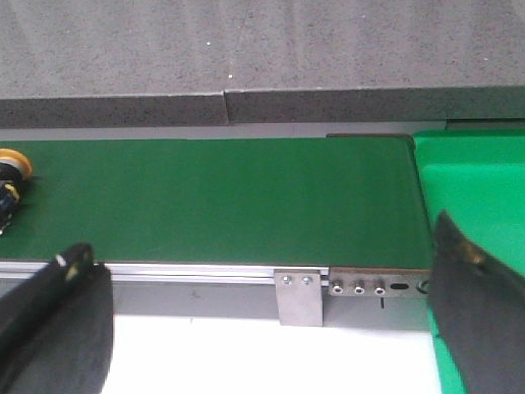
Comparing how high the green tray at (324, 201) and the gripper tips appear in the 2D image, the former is higher.
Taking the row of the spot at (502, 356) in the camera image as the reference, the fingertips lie above it.
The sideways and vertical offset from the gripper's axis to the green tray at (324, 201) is 0.050 m right and 0.120 m down.
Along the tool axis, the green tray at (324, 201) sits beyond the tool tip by 0.266 m.
